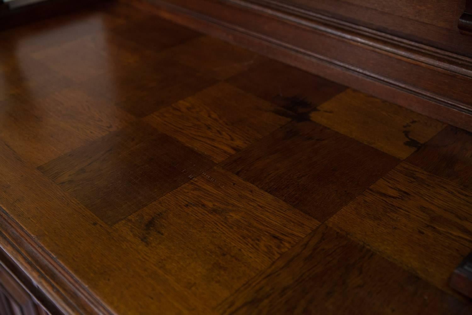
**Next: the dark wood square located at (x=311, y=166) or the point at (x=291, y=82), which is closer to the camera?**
the dark wood square located at (x=311, y=166)

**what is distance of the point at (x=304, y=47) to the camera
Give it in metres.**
~0.813 m

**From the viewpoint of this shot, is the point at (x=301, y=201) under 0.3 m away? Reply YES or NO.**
NO

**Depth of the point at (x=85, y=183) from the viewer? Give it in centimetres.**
~63.0 cm

